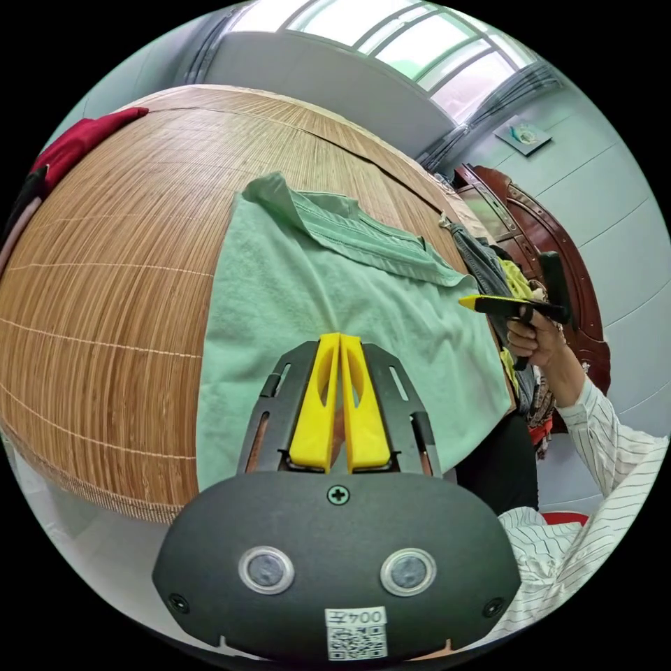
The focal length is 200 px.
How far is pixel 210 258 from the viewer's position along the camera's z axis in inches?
5.29

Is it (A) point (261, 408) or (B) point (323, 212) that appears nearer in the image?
(A) point (261, 408)

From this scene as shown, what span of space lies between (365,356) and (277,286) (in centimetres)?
9.9

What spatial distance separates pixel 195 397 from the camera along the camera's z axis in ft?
0.331

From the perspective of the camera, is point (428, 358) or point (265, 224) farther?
point (428, 358)

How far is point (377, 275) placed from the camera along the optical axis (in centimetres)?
23.7

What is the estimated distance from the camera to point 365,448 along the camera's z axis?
64 millimetres

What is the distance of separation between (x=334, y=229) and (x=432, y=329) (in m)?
0.188

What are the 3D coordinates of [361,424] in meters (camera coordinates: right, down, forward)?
(0.009, 0.031, 0.072)

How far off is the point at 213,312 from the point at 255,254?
67 millimetres

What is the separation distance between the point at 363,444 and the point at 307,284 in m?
0.146

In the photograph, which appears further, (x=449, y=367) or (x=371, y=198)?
(x=371, y=198)

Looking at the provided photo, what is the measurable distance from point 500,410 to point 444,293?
27.6cm

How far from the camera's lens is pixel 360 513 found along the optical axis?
41mm

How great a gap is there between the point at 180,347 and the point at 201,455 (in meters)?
0.069

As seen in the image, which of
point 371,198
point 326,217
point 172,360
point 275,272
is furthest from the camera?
point 371,198

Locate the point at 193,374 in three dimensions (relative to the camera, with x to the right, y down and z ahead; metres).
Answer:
(-0.093, 0.020, 0.105)

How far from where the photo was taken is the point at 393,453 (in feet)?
0.204

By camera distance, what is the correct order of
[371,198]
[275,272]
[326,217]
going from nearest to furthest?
[275,272] < [326,217] < [371,198]

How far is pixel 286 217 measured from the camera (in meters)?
0.182

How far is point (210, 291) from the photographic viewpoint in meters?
0.128

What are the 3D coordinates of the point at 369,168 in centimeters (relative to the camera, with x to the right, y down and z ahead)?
(8.5, -47.4, 40.9)

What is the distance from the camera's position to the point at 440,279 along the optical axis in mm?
326
